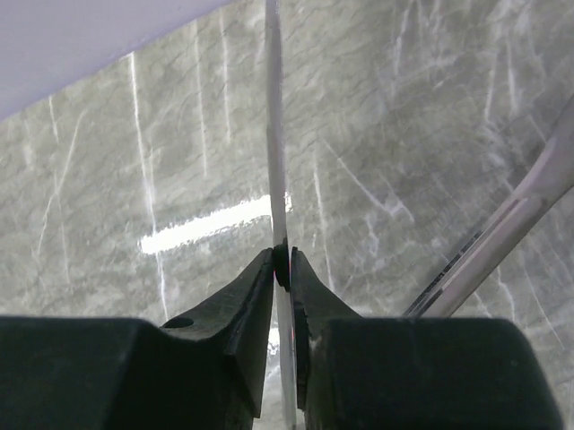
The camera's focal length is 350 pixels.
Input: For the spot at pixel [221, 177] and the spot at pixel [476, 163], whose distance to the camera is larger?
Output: the spot at pixel [221, 177]
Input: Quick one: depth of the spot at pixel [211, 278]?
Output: ~23.1 cm
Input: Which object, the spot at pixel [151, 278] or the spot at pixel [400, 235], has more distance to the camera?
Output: the spot at pixel [151, 278]
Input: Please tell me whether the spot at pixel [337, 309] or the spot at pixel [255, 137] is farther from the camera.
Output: the spot at pixel [255, 137]
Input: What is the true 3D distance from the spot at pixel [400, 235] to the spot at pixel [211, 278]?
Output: ~12.2 cm
